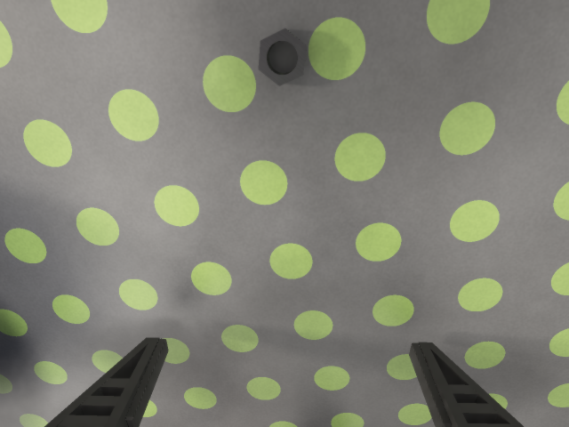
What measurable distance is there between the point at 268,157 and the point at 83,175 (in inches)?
1.97

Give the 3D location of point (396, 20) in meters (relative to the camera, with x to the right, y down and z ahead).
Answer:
(0.023, -0.040, 0.072)

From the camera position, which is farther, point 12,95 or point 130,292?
point 130,292

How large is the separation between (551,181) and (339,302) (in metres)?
0.064

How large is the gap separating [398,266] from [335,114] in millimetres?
47

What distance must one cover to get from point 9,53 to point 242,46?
0.178 feet

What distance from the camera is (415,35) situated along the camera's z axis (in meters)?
0.073

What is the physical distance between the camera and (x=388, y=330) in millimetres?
110

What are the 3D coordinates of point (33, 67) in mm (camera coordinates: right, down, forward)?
(-59, -34, 81)

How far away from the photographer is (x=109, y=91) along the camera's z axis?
8.2 centimetres

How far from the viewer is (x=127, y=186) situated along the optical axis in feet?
0.306

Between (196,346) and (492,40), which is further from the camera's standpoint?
(196,346)

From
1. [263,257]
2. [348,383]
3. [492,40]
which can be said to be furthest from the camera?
[348,383]

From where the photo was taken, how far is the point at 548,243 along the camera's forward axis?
93 mm

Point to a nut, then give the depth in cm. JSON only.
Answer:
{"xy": [266, 58], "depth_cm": 7.2}

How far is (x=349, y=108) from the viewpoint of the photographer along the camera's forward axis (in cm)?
8.1

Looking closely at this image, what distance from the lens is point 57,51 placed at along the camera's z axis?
7.9 centimetres

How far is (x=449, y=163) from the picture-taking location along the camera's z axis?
8.5 cm
